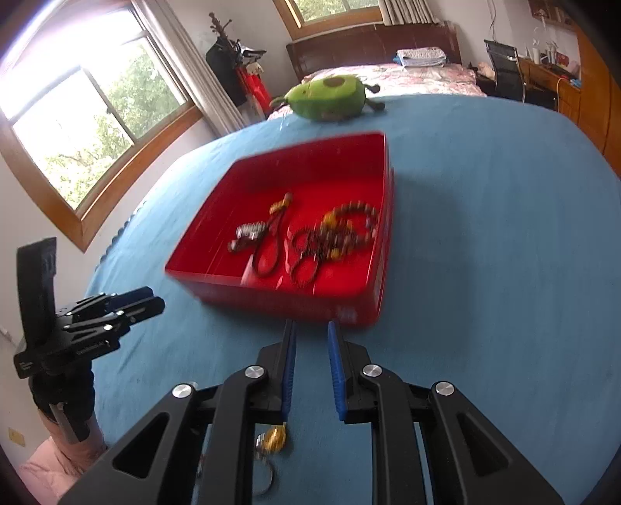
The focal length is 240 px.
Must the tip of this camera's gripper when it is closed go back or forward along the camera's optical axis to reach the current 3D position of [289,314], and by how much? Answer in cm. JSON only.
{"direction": "forward", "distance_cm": 9.7}

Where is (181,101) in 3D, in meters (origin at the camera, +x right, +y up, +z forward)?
(-1.135, 1.436, 1.503)

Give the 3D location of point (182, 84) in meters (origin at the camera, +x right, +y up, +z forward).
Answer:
(-1.096, 1.549, 1.379)

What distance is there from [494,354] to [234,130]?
2276mm

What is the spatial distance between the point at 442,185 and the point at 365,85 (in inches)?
14.86

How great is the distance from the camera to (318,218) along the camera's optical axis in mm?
309

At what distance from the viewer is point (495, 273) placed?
0.182m

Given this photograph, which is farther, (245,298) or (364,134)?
(364,134)

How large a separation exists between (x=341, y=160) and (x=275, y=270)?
0.181m

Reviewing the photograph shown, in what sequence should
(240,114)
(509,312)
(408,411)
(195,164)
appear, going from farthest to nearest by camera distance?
(240,114) → (195,164) → (509,312) → (408,411)

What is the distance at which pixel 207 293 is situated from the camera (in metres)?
0.258

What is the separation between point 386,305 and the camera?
0.696 ft

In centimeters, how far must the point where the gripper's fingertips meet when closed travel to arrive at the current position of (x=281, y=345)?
3.5

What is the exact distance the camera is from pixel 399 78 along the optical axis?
1422 millimetres

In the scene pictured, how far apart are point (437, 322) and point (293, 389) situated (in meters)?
0.143

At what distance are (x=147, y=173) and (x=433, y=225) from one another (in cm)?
176.2

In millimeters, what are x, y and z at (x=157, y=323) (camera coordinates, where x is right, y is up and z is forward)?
(-240, -92, 311)

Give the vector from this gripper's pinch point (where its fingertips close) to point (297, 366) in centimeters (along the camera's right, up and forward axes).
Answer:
(-1.3, -5.9, 8.0)

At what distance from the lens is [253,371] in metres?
0.077

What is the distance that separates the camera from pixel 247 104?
1.953 m

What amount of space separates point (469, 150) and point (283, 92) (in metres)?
2.799

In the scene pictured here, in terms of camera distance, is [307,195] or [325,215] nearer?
[325,215]

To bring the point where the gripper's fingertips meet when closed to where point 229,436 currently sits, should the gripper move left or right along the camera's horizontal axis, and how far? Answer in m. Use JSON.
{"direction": "left", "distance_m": 0.022}

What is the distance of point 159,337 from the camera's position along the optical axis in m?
0.293

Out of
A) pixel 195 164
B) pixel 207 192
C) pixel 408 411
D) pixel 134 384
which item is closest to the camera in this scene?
pixel 408 411

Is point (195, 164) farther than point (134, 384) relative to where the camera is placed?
Yes

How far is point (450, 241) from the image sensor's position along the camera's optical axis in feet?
0.724
